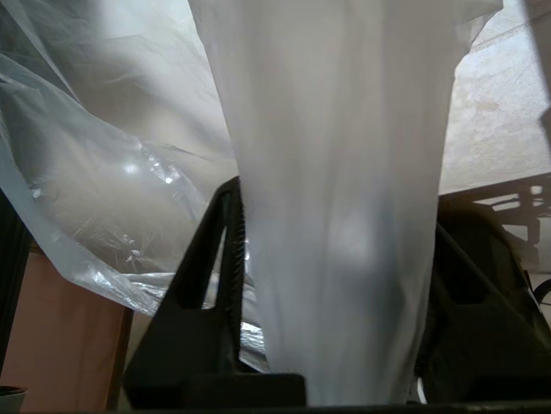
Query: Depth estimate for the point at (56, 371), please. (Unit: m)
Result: Roughly 0.73m.
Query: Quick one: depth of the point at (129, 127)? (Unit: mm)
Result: About 392mm from the camera.
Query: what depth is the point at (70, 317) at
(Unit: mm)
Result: Estimated at 773mm.
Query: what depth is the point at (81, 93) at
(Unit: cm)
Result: That's 35cm.
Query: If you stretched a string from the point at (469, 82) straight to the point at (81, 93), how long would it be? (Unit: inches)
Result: approx 14in
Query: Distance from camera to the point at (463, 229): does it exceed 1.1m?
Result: No.
